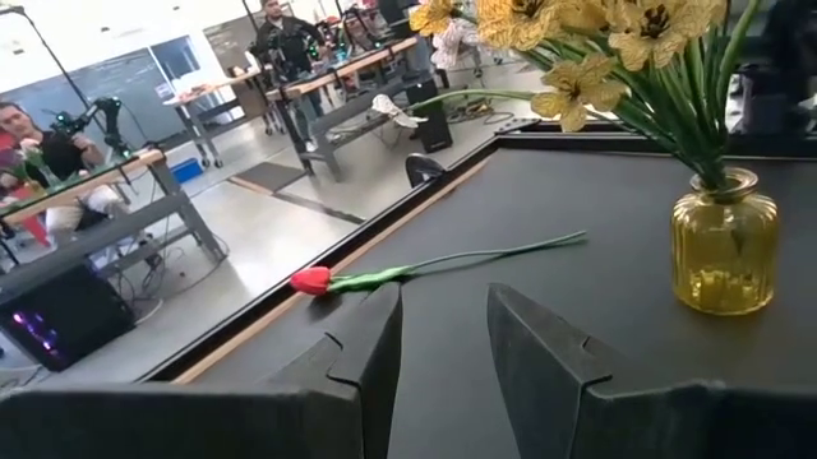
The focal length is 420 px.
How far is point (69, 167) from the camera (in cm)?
291.1
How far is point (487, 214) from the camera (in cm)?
54.2
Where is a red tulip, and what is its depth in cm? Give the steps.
Position in the image: (310, 281)
Edges: (290, 281), (331, 281)
Apparent size = 331 − 290 = 41 px
True size ≈ 4.8 cm
Depth = focal length × true size ÷ apparent size = 420 × 4.8 ÷ 41 = 49.2 cm
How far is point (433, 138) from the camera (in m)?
3.644
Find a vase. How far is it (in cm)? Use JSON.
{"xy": [724, 218], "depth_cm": 26.1}
